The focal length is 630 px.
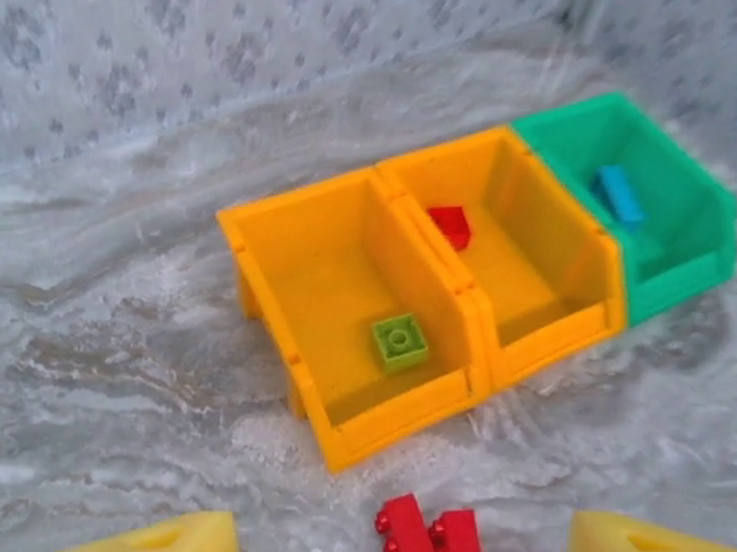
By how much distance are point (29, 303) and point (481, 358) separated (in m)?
0.325

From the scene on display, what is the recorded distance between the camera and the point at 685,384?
459 millimetres

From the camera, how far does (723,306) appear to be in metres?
0.507

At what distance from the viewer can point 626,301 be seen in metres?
0.443

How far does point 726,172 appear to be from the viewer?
611 millimetres

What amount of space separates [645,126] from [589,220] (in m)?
0.135

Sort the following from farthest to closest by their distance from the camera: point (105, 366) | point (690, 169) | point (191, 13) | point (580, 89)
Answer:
point (580, 89)
point (191, 13)
point (690, 169)
point (105, 366)

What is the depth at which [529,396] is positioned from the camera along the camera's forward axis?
442 mm

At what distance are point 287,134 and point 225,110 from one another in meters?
0.069

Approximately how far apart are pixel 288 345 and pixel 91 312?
181mm

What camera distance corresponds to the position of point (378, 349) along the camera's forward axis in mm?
433

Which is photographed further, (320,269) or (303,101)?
(303,101)

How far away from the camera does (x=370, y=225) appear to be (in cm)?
47.7

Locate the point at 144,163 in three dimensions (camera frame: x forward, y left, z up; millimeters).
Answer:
(551, 193, 97)

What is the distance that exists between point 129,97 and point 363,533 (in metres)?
0.419

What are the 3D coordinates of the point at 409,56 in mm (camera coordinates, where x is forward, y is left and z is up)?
(688, -45, 237)

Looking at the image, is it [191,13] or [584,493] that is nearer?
[584,493]

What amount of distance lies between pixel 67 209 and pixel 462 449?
363 mm

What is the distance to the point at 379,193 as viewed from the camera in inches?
17.51

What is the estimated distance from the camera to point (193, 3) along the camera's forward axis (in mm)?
536

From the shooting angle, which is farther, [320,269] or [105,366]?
[320,269]

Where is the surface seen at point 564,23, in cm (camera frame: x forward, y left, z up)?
(78.4, -24.4, 31.5)

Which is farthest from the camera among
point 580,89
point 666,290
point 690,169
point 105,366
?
point 580,89
